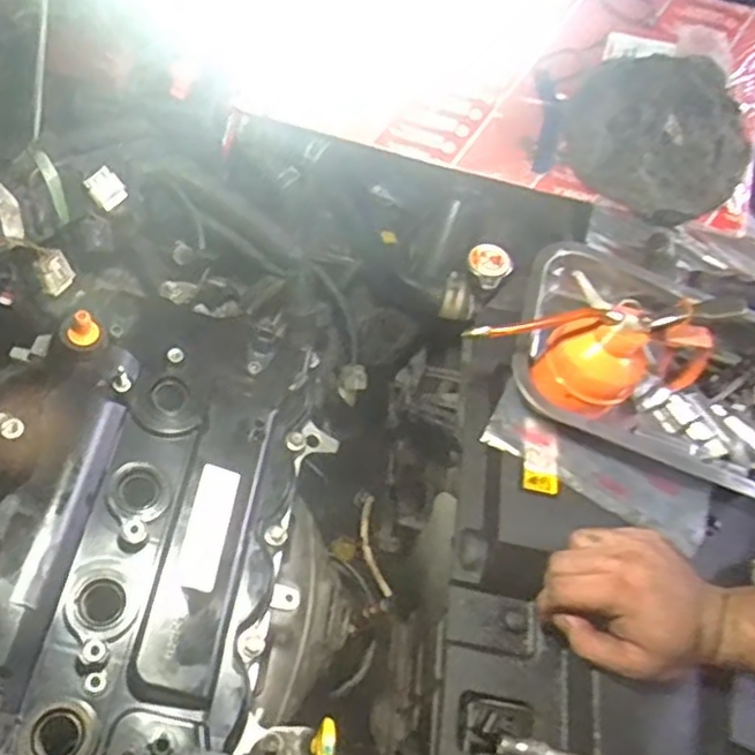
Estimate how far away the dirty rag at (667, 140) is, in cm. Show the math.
Endpoints: (560, 141), (751, 143)
Real size ≈ 19.2 cm
Size in the image = √((751 - 560)² + (143 - 141)²) = 191 px
Focal length ≈ 740 px
Distance from the camera = focal length × real size / size in the image = 740 × 19.2 / 191 = 74.4 cm
